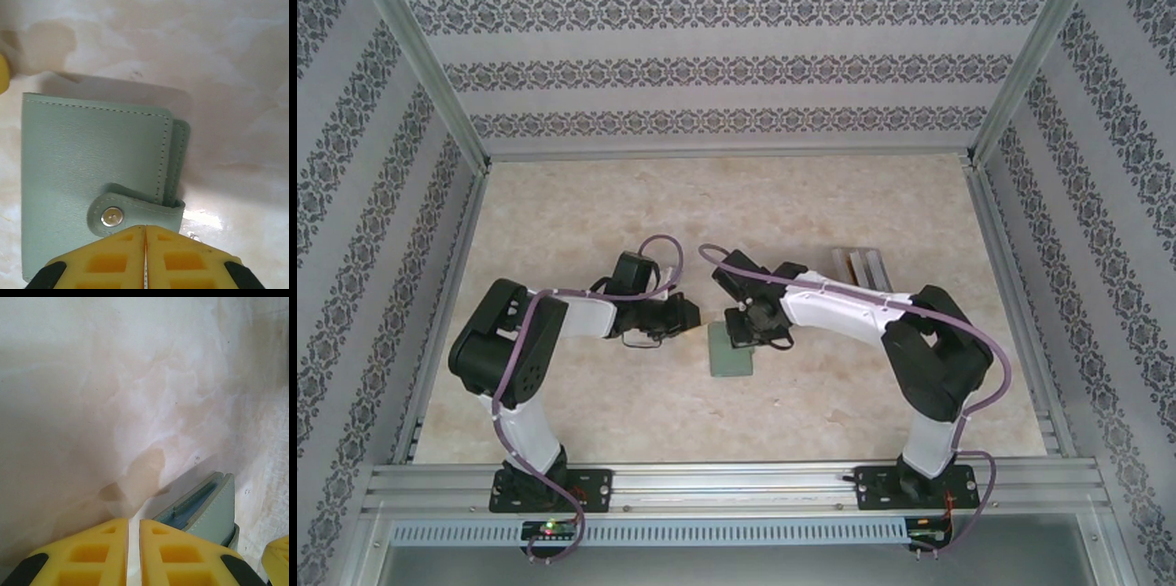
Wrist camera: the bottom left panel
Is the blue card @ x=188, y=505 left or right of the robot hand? right
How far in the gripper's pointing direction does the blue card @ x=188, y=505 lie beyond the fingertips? about 0.03 metres
